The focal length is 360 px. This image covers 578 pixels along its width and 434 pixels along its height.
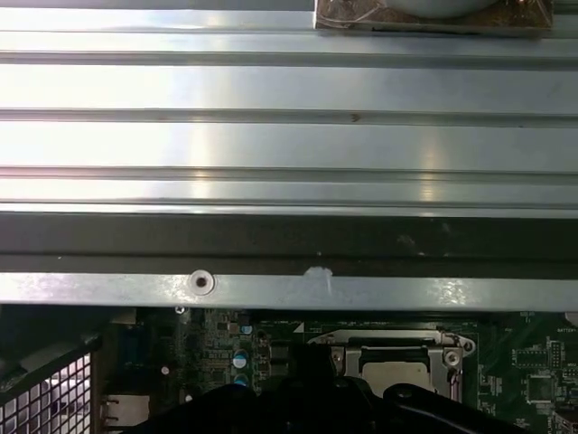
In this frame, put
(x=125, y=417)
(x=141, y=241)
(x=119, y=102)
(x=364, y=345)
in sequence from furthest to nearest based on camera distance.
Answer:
(x=119, y=102) → (x=364, y=345) → (x=125, y=417) → (x=141, y=241)

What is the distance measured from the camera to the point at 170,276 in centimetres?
7.0

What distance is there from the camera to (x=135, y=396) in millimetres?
189

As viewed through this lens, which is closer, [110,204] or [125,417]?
[125,417]

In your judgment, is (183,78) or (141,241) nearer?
(141,241)

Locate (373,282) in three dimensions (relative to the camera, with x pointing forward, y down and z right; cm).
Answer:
(7.0, 1.2, 1.7)

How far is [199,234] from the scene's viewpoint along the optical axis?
0.069 meters

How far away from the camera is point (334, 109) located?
24.9 centimetres

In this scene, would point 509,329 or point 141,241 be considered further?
point 509,329

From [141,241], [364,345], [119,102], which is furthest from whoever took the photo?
[119,102]

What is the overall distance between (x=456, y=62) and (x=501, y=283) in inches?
9.03

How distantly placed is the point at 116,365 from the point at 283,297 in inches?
7.00

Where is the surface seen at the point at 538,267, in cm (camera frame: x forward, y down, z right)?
(7.0, 0.9, 5.0)

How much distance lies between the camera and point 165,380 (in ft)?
0.701

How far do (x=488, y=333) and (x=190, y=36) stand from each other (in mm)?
276

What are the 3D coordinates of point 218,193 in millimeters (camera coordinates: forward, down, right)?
(248, -19, -48)

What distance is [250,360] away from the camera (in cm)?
21.7

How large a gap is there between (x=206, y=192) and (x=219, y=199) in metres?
0.011

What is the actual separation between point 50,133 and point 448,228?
27.2 cm

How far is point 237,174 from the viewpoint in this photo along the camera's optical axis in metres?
0.250

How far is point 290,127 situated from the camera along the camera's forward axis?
9.83 inches

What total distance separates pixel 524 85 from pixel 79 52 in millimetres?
311

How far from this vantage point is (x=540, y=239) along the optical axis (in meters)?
0.069
